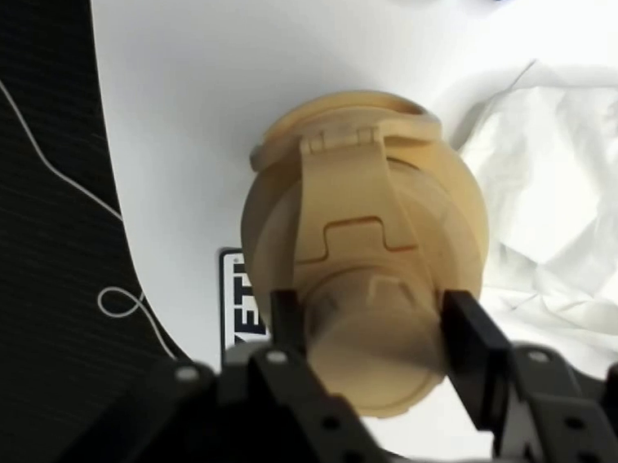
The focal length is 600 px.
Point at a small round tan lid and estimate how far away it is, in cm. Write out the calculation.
Pixel: (372, 367)
Edge pixels: (328, 282), (420, 399)
Apparent span = √((420 − 328)² + (399 − 282)²) = 149 px
Real span ≈ 4.1 cm
Distance = focal length × real span / apparent span = 600 × 4.1 / 149 = 16.5 cm
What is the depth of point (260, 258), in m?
0.194
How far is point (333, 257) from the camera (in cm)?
16.8
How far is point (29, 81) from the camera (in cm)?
117.9
